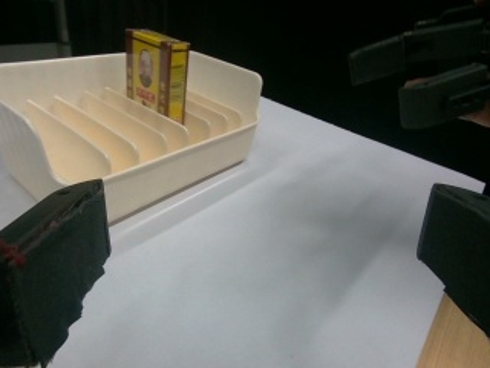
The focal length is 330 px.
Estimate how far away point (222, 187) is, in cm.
33.3
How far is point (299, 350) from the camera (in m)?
0.199
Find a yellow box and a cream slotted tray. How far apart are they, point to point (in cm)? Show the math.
Yellow box: at (158, 72), depth ≈ 28.6 cm
Cream slotted tray: at (138, 187), depth ≈ 26.1 cm
Gap across the image ≈ 9.9 cm
Depth gap = 28.6 − 26.1 = 2.5 cm
Distance = √(gap across the image² + depth gap²) = √(9.9² + 2.5²) = 10.2 cm
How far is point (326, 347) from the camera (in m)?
0.202
